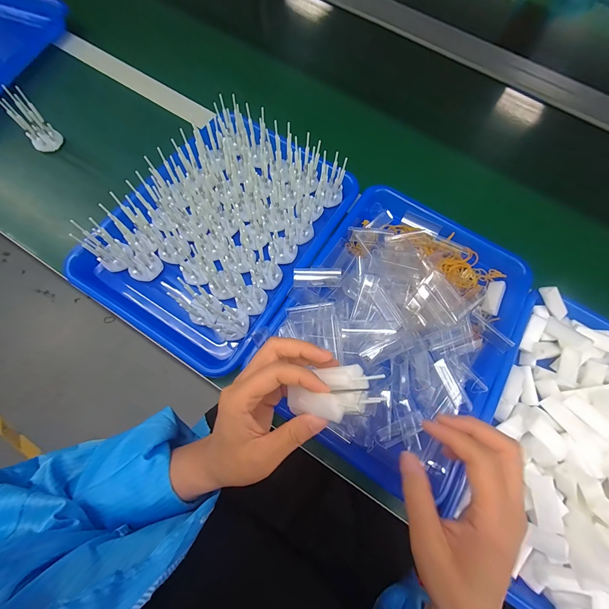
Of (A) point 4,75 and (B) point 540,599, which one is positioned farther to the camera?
(A) point 4,75

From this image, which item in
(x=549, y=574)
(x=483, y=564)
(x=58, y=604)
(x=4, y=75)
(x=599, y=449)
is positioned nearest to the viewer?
(x=58, y=604)

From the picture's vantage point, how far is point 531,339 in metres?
0.344

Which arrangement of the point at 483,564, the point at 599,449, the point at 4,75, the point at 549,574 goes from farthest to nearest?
the point at 4,75 → the point at 599,449 → the point at 549,574 → the point at 483,564

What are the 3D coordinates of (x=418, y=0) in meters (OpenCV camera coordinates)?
(0.512, -1.361, 1.264)

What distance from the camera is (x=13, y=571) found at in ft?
0.556

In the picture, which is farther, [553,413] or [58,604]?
[553,413]

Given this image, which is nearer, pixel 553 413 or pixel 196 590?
pixel 196 590

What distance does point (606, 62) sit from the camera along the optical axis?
41.61 inches

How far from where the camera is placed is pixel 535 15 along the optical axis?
3.631ft

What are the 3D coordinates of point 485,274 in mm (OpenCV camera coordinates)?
(249, -41, 389)

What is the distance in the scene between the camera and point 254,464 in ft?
0.678

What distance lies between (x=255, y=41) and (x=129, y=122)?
1.136m

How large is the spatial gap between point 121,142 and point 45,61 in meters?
0.187

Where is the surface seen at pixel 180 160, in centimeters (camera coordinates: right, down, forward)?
(-16.2, -18.8, 36.9)

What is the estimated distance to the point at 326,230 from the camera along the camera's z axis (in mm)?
376

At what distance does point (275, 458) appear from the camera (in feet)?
0.679

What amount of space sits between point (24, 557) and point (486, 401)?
15.98 inches

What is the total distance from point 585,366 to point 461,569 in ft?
0.952

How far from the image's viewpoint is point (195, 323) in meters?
0.342

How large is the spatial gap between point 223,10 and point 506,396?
154.4cm

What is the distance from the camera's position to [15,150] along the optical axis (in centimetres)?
41.2

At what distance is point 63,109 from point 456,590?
711 mm
